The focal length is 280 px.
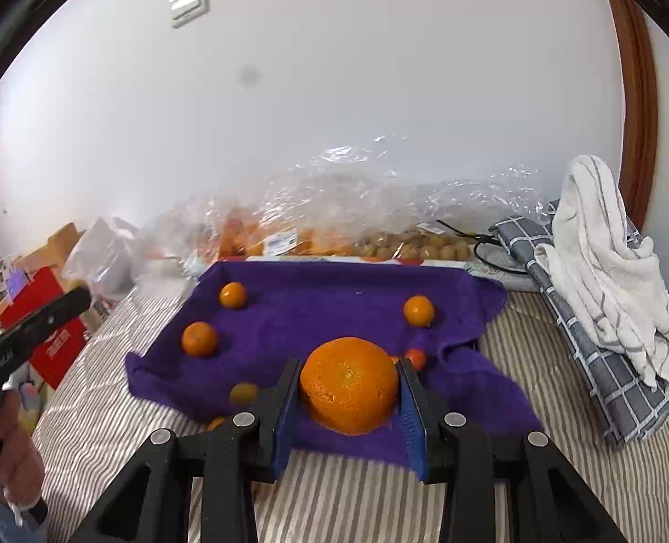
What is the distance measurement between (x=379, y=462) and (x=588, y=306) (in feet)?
0.79

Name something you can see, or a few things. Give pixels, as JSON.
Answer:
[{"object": "grey checked cloth", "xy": [619, 385]}, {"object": "red bag", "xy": [61, 351]}, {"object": "white towel", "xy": [606, 256]}]

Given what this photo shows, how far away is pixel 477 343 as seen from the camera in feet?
0.71

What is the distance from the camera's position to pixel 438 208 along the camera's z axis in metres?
0.33

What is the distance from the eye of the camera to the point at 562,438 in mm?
148

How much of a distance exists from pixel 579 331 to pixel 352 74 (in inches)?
17.40

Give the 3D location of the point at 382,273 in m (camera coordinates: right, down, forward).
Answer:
(0.056, 0.002, 0.328)

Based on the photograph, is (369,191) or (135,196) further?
(135,196)

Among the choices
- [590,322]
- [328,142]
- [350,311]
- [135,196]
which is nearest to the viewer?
[590,322]

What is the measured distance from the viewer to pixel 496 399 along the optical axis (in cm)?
16.4

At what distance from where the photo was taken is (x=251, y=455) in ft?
0.21

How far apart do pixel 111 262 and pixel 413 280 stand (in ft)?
2.05

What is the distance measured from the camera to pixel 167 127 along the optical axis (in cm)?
44.9

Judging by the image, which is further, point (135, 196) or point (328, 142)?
point (135, 196)

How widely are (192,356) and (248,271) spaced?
13.9cm

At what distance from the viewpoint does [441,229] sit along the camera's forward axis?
378 millimetres

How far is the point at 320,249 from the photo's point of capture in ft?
1.31

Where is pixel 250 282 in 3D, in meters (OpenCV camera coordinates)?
(-0.113, 0.015, 0.374)
